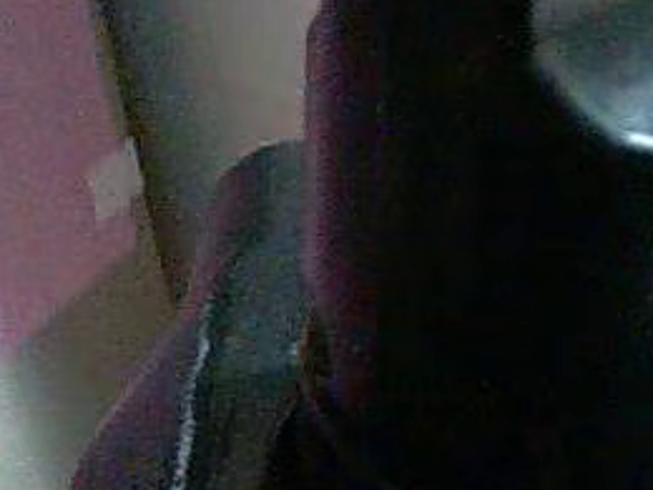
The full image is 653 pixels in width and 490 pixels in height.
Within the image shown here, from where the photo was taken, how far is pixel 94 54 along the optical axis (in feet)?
1.922

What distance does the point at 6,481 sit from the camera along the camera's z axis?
61.0 cm

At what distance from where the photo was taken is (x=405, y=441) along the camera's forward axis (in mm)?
56

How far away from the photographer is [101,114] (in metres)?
0.602

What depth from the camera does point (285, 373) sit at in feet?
0.212

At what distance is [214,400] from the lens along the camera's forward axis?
6.3 centimetres
